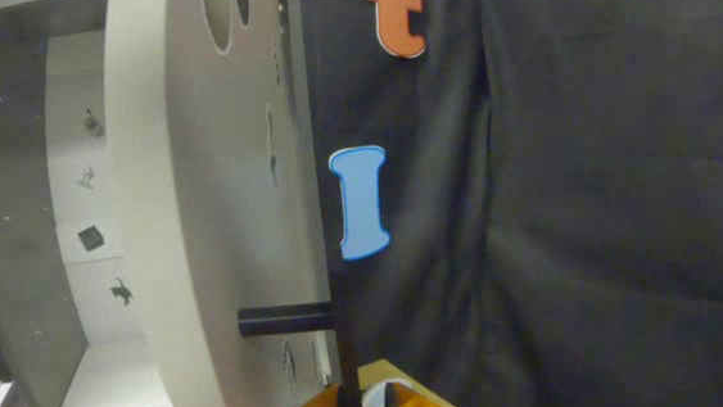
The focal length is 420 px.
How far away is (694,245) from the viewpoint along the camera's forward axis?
2.377ft

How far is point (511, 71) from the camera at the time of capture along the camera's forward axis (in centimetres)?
112.6

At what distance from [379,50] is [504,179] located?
553mm

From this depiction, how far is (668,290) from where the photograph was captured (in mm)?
779

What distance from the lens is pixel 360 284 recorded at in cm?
109.6

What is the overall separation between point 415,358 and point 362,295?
0.320m

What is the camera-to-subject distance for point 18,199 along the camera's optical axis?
1.366 ft

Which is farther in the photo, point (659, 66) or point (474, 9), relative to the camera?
point (474, 9)

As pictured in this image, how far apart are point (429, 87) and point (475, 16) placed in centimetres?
36.1

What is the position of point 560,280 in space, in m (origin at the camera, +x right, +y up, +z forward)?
(0.543, -0.236, 1.041)

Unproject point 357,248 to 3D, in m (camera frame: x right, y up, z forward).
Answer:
(-0.010, -0.130, 1.061)

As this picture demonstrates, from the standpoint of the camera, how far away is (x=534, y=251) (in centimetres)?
111.1

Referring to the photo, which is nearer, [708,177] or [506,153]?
[708,177]

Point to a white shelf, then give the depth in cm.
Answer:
[114, 384], 42.4 cm

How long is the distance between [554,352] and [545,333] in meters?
0.073

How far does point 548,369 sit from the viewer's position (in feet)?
3.513

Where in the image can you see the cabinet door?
(179, 170)

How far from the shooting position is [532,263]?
1119 mm

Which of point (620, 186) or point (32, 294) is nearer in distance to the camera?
point (32, 294)

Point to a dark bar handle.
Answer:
(285,319)
